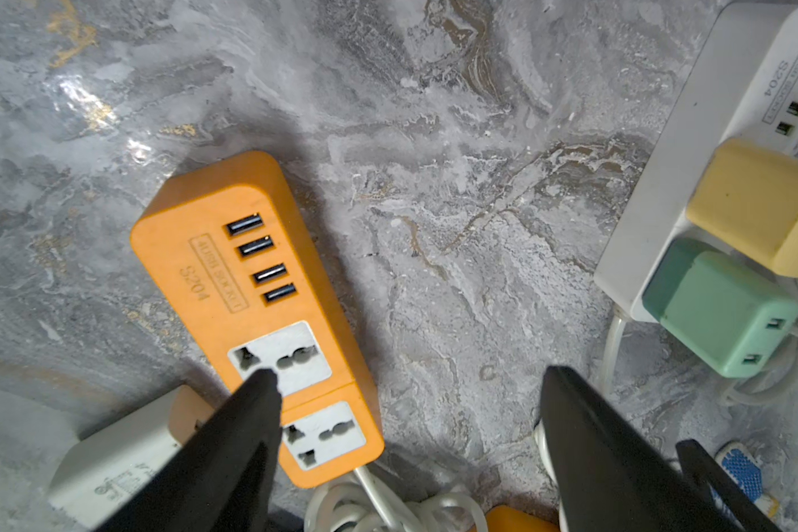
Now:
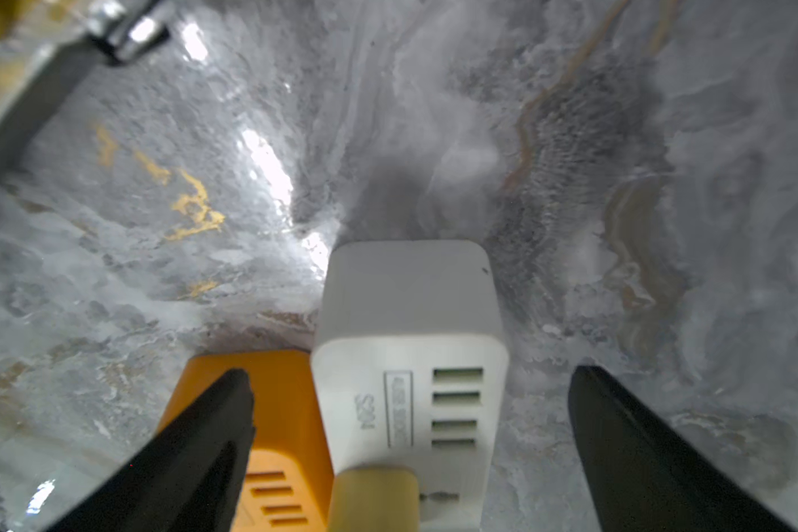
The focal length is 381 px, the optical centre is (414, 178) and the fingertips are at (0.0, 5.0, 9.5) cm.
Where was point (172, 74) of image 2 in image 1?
out of view
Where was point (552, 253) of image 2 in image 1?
[374, 0]
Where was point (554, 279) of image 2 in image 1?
[388, 27]
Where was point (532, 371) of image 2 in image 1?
[413, 137]
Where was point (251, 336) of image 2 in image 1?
[160, 163]
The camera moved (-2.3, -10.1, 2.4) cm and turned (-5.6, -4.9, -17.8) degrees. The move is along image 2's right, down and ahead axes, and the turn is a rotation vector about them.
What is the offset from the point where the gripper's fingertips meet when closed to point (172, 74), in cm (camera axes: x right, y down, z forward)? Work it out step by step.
Match in image 1: out of view, so can't triangulate
Depth by eye ~ 8.8 cm
Right of the camera = (x - centre x) * depth / focal length = (172 - 414) * 8.8 / 381 = -5.6 cm
Down from the camera = (y - centre y) * depth / focal length = (74 - 178) * 8.8 / 381 = -2.4 cm
From the fingertips = (right, down, depth) - fingertips = (-5.6, -2.4, 8.8) - (0.0, 5.0, 9.5) = (-5.6, -7.4, -0.7) cm
Between the fingers? no
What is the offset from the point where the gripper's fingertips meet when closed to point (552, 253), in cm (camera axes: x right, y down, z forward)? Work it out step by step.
Match in image 1: (374, 0)
Lens distortion: small
Without the rotation = (374, 0) rotated by (5.6, 4.9, 17.8) degrees = (470, -46)
Parallax in y = -46 - 253 = -299 px
Pixels from centre = -46 - 178 = -224 px
Depth = (focal length * move down - pixels from centre * move ahead) / parallax = (381 * (-10.1) - (-224) * 2.4) / (-299) = (-3848.1 - (-537.6)) / (-299) = -3310.5 / (-299) = 11.1 cm
Right of the camera = (x - centre x) * depth / focal length = (552 - 414) * 11.1 / 381 = 4.0 cm
Down from the camera = (y - centre y) * depth / focal length = (253 - 178) * 11.1 / 381 = 2.2 cm
From the fingertips = (right, down, depth) - fingertips = (4.0, 2.2, 11.1) - (0.0, 5.0, 9.5) = (4.0, -2.8, 1.6) cm
Between the fingers? no
